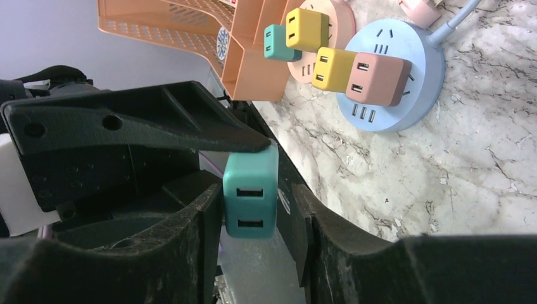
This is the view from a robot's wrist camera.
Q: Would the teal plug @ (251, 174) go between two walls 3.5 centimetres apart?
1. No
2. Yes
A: 2
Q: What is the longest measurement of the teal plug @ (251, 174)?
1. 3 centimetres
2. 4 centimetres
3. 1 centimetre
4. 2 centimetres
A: 2
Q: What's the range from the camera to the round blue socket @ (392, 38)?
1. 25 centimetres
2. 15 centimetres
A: 1
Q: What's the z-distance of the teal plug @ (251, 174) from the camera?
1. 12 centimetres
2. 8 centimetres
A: 1
